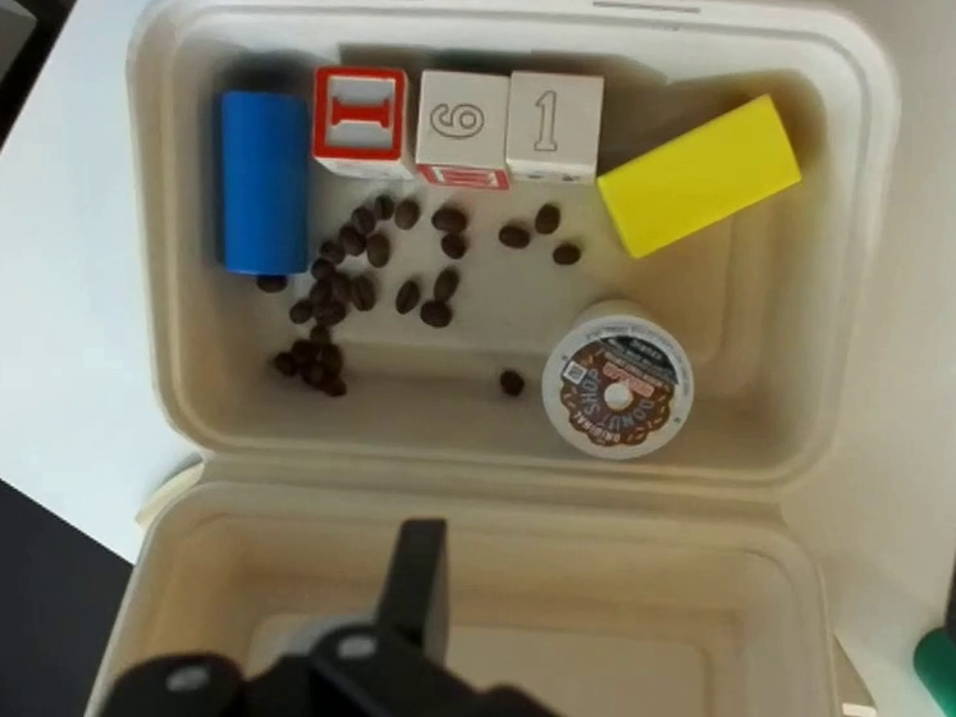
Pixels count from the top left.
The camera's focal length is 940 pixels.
the yellow block how wide
Answer in inches. Return JSON.
Answer: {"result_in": 1.2}
Would a 2.1 inches slot accommodate the blue cylinder seen at column 260, row 117 widthwise? Return JSON.
Answer: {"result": true}
Can you estimate how long the yellow block is? Answer in inches. Return JSON.
Answer: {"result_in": 2.4}
If you measured the blue cylinder seen at column 260, row 117 with a tape, what would you get along its longest side? Answer in inches. Return JSON.
Answer: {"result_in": 2.4}
